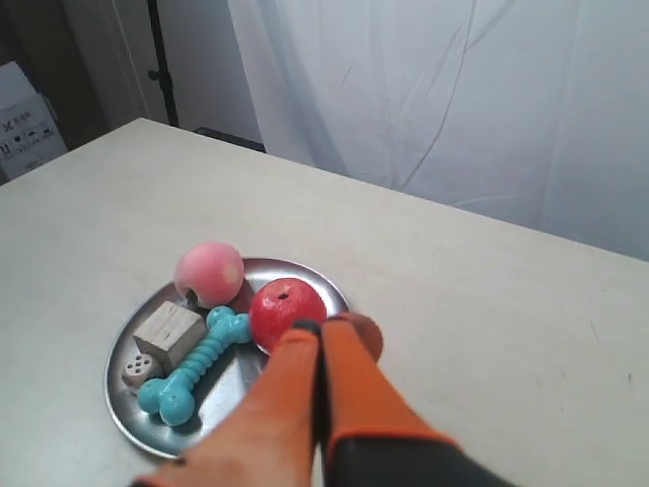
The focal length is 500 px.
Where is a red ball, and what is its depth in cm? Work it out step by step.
Pixel: (285, 309)
Edges: (251, 328), (315, 290)
Apparent size = √((315 − 251)² + (328 − 290)²) = 74 px
Real size ≈ 7.4 cm
Distance from the camera = focal length × real size ÷ apparent size = 500 × 7.4 ÷ 74 = 50.0 cm
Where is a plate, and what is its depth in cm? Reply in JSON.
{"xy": [334, 292], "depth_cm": 57.0}
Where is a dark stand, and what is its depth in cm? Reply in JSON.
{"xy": [157, 52], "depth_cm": 100.3}
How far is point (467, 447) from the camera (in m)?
0.428
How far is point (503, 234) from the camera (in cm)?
65.6
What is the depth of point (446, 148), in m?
0.827
